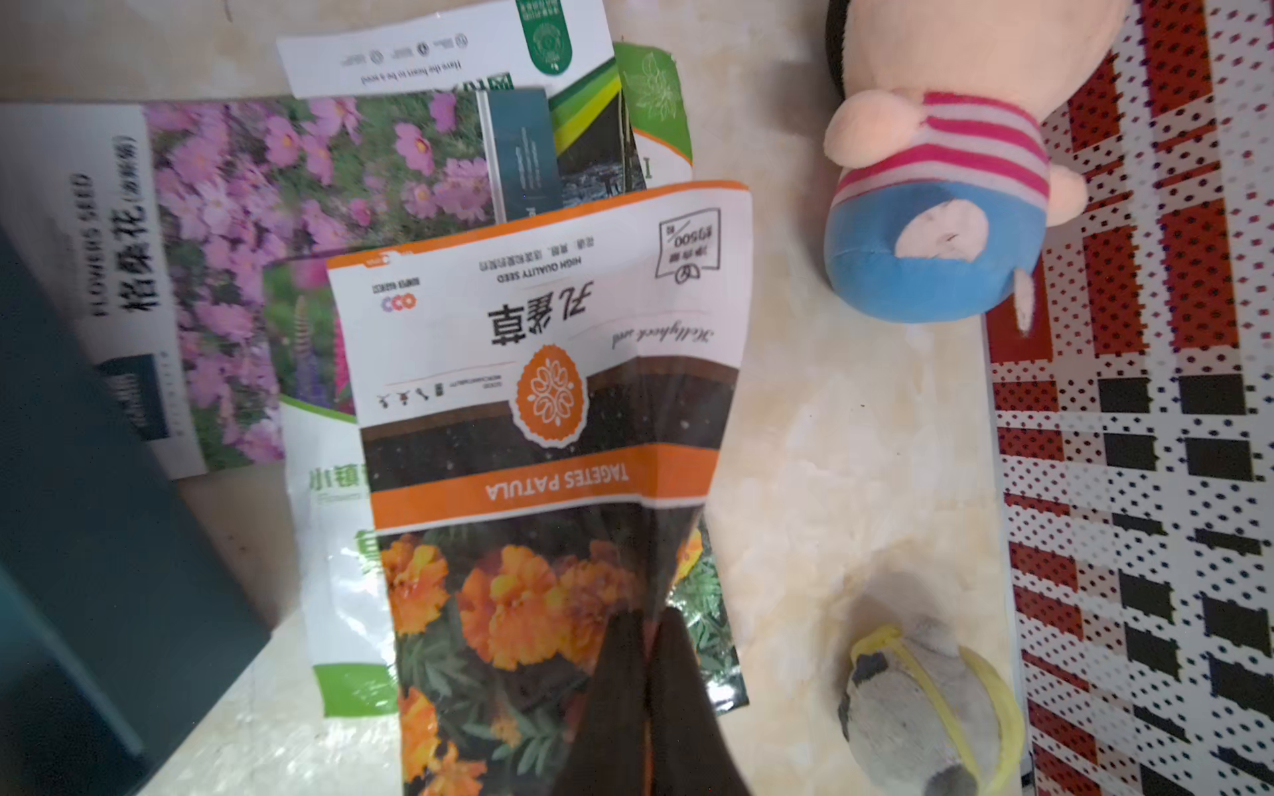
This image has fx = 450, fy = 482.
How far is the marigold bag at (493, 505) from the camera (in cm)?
11.3
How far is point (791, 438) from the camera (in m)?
0.217
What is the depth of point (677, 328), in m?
0.104
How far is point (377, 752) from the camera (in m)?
0.164
